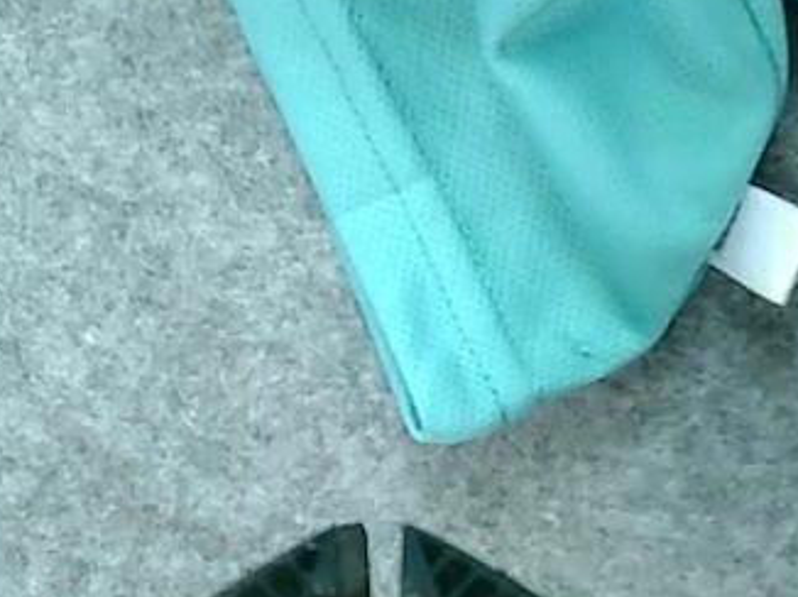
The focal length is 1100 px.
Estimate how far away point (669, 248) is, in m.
0.162
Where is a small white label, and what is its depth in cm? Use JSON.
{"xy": [767, 245], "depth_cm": 16.0}
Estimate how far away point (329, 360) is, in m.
0.188
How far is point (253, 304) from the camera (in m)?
0.188
